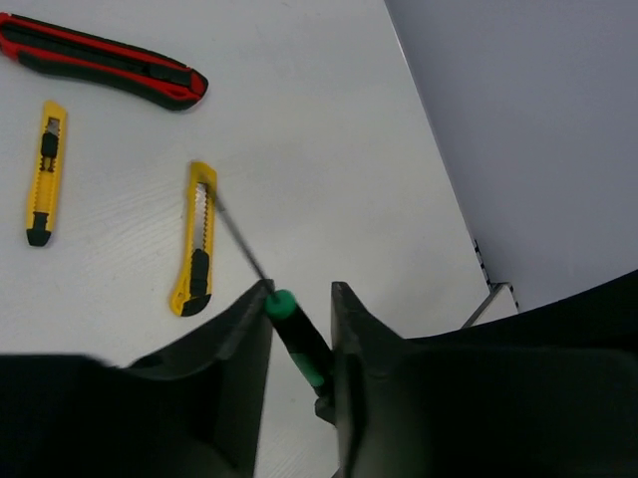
Operator: what's the gap in depth from the spot at (283, 221) to the spot at (354, 186)
Answer in cm. Leave out the unit.
Robot: 6.4
Operator: Depth of the worktop @ (328, 120) from the viewer? Answer in cm. Leave out the unit.
Robot: 42.9
Operator: How far into the scene is the spot at (144, 30), counting from the camera? Answer in cm. Leave out the unit.
Robot: 31.5
Operator: Tell me how far into the scene the spot at (456, 113) sits, measured from the camera. Answer in cm. Leave out the unit.
Robot: 57.5
